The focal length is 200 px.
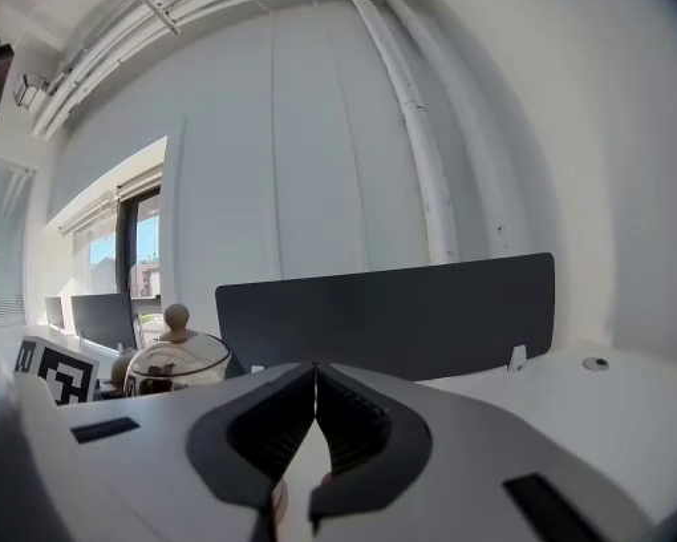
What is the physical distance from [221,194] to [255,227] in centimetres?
21.1

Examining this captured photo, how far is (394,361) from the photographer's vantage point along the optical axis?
384mm

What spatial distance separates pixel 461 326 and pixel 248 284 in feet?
1.472

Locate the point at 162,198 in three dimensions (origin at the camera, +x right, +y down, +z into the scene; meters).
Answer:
(-0.760, -0.314, 0.659)

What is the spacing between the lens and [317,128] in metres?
0.655

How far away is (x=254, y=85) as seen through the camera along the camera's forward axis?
0.660m

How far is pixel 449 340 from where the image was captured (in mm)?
371

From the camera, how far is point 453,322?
0.369 metres

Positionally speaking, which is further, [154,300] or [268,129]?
[154,300]

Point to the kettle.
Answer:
(174, 364)

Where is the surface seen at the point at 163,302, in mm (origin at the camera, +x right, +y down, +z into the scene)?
(-713, 135, 653)

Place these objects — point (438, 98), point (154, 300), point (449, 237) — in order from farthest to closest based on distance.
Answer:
point (154, 300)
point (438, 98)
point (449, 237)

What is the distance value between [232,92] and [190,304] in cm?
97.5

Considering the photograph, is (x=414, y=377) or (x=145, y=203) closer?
(x=414, y=377)

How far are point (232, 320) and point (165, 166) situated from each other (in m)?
0.834

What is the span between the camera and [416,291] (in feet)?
1.231

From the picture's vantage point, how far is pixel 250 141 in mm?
663

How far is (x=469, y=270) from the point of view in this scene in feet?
1.191
